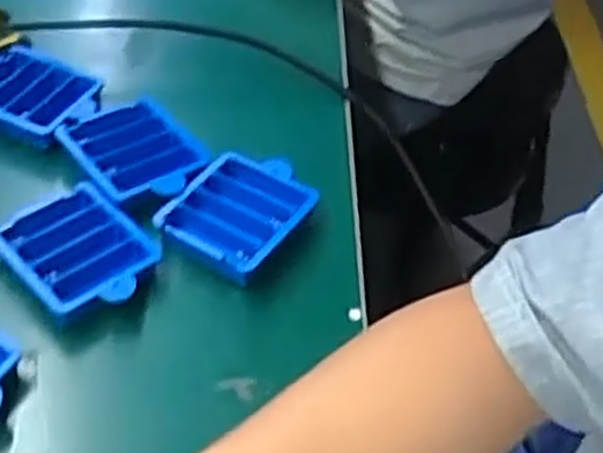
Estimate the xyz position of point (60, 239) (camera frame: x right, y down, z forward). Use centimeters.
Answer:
(-12.5, 0.7, 44.8)

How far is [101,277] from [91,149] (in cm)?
9.1

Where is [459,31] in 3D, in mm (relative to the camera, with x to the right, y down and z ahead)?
(148, -184, 834)

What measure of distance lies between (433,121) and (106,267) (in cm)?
56.1

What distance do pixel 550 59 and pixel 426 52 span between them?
22.4 cm

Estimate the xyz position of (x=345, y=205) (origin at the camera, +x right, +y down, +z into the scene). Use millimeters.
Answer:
(31, -15, 622)

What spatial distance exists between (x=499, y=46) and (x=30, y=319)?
59.1 centimetres

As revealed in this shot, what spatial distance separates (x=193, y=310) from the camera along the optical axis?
46.2 centimetres

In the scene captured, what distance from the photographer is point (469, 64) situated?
0.872 m

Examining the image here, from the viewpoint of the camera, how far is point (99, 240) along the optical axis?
45.1 centimetres

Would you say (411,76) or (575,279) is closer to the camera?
(575,279)

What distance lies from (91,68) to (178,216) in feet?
0.539

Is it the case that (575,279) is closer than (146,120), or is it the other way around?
(575,279)

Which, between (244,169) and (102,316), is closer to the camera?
(102,316)

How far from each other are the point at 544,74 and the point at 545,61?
1.6cm

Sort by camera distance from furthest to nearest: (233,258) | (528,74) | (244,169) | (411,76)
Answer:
(528,74)
(411,76)
(244,169)
(233,258)

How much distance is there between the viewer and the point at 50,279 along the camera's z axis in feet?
1.409

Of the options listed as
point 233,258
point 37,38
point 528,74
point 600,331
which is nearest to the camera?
point 600,331

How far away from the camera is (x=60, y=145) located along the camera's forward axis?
49.6 centimetres

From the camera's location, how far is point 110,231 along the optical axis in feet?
1.496

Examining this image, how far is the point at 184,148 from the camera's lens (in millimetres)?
503

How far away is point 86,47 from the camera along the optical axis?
0.560 metres

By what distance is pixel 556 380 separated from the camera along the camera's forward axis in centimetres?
37.7
